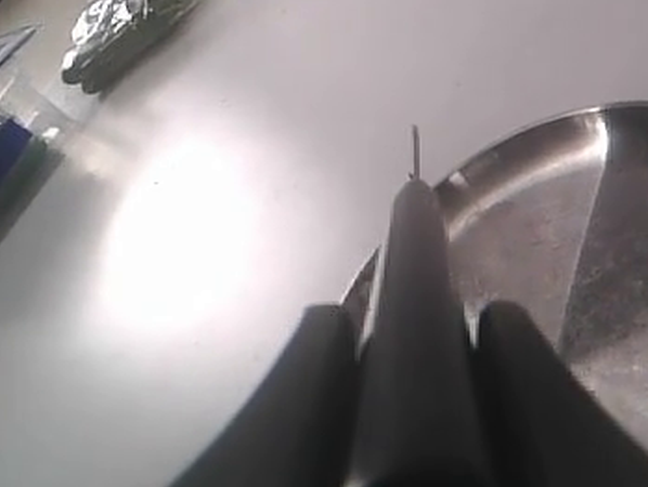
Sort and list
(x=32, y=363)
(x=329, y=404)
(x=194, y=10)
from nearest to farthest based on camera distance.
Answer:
(x=329, y=404), (x=32, y=363), (x=194, y=10)

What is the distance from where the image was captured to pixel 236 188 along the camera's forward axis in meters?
0.68

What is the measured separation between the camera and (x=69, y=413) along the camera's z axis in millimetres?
657

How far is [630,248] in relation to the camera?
0.40 m

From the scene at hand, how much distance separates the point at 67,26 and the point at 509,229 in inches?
39.60

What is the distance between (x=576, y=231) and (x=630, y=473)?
0.36 metres

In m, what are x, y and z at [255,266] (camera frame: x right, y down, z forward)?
(-0.044, 0.015, 0.603)

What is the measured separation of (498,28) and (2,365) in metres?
0.48

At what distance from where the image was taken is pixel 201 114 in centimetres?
79.3

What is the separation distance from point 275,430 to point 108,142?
2.772 feet

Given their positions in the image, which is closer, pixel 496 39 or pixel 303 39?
pixel 496 39

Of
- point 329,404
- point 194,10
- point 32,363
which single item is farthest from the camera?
point 194,10

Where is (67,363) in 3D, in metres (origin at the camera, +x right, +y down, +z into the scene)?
(-0.185, 0.085, 0.698)

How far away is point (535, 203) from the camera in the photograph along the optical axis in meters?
0.45

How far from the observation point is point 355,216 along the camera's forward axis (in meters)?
0.56

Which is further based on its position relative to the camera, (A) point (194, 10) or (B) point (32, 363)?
(A) point (194, 10)

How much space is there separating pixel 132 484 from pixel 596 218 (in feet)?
1.03

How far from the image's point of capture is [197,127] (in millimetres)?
784

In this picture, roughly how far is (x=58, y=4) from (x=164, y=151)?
75.8 centimetres

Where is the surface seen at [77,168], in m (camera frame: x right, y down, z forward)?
(-0.239, -0.074, 0.910)

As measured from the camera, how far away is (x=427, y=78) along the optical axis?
23.15 inches

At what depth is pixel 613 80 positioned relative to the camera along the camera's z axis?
46.9 cm

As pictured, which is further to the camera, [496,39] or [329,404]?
[496,39]
